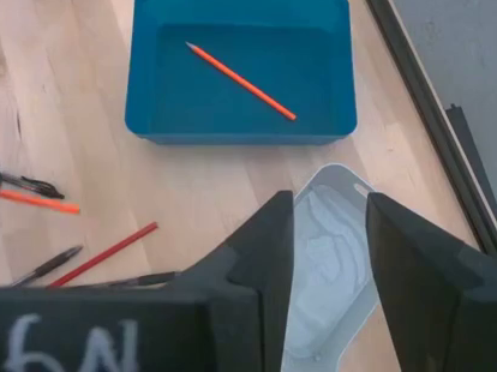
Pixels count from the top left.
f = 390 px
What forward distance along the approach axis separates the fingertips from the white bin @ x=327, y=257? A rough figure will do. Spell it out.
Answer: Two hundred ninety-eight millimetres
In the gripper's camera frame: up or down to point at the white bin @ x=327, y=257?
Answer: Down
